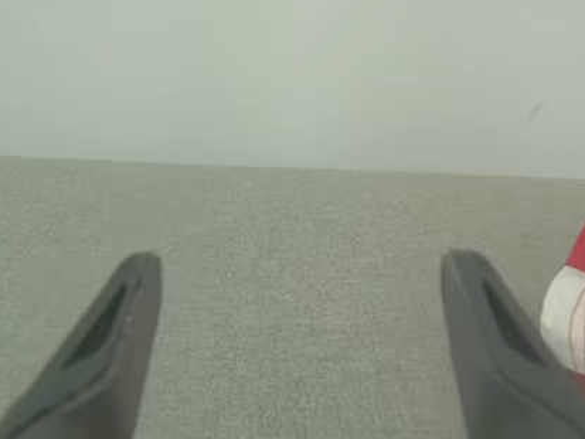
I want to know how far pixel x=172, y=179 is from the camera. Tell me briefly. The depth is 437 mm.
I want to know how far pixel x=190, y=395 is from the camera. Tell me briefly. The depth is 256 mm.
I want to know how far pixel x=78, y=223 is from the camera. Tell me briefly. The depth is 374 mm.
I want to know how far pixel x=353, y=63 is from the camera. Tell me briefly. The depth is 608 mm.
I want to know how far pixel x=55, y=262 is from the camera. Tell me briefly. The depth is 333 mm.
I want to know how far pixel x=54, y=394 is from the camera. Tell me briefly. The depth is 81 mm.
